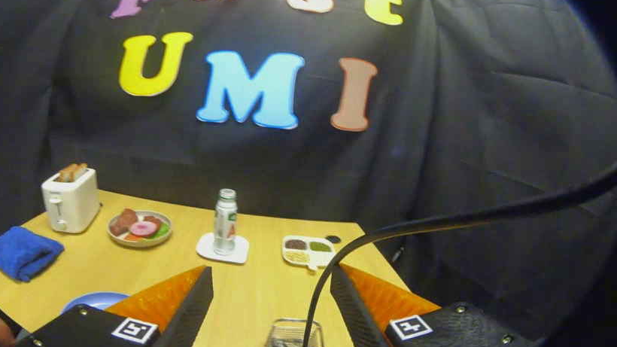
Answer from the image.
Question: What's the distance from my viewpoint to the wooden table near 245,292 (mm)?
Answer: about 452 millimetres

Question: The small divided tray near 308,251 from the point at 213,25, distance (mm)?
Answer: about 880 millimetres

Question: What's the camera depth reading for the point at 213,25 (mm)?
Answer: about 647 millimetres

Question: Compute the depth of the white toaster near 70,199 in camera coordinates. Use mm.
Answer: about 413 millimetres

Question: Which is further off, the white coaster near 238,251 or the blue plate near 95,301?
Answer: the white coaster

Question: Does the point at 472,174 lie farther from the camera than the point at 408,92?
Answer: no

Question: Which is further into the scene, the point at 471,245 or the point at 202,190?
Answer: the point at 202,190

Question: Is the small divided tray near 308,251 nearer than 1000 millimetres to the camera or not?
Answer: yes

